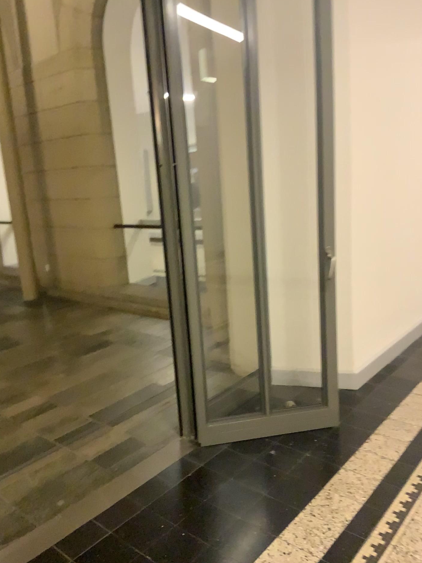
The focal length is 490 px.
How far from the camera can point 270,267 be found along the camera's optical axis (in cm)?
308

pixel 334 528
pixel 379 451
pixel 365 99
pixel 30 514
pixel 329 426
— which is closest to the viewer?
pixel 334 528

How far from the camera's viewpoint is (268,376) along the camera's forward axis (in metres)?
2.84

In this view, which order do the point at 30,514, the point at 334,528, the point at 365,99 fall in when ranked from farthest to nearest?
1. the point at 365,99
2. the point at 30,514
3. the point at 334,528

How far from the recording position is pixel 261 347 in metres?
2.75

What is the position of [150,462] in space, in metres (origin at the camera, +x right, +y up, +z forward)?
(-0.33, -0.98, 2.63)

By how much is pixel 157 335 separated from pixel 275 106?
2566mm

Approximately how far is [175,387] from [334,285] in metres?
1.08

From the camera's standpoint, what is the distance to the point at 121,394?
3.50 m

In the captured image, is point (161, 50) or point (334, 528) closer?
point (334, 528)

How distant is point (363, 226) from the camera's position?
3314mm

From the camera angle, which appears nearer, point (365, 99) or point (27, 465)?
point (27, 465)

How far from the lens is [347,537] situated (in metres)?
2.01

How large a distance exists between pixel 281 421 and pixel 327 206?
124 centimetres

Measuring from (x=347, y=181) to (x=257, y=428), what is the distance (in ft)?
5.17

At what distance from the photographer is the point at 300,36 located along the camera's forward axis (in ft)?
9.58

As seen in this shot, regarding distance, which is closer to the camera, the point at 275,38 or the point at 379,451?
the point at 379,451

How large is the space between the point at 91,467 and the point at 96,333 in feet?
7.93

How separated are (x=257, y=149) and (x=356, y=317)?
1.45 meters

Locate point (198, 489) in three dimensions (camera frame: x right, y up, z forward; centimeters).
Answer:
(-6, -101, 237)

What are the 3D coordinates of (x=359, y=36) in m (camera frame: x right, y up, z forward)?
(1.00, 1.66, 3.27)

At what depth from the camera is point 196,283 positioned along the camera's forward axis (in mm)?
2605

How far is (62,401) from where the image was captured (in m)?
3.45
